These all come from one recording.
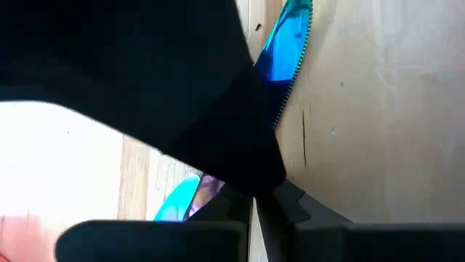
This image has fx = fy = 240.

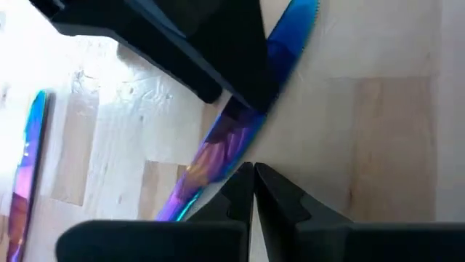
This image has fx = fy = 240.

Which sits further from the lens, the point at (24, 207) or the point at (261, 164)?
The point at (24, 207).
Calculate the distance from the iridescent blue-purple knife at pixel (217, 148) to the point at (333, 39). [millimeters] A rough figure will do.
About 85mm.
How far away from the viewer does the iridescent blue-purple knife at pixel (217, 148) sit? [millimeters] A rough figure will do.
About 132mm.
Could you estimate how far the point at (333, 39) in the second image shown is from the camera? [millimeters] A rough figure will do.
About 122mm.
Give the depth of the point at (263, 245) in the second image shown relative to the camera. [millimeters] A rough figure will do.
About 118mm.
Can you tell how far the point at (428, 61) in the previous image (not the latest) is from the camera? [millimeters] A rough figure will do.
About 95mm.
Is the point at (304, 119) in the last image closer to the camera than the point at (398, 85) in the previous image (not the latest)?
No.
